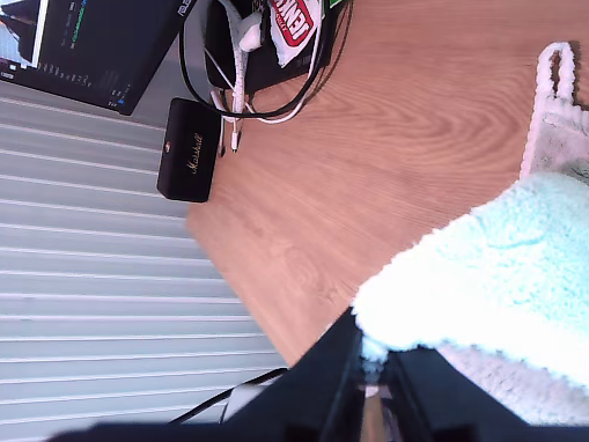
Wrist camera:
**distance from camera to the black Marshall box, in centimeters? Just the number.**
82.4

**Tell me how long the black Marshall box is, end to end. Measure in centimeters. Just the number.**
15.7

**Tell me the distance from the viewpoint to the red-and-white packet. Measure in centimeters. Just the number.**
60.6

